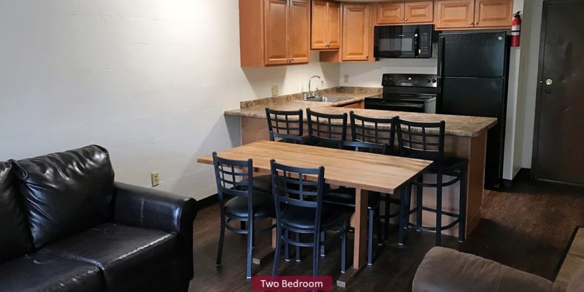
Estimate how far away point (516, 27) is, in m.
4.895
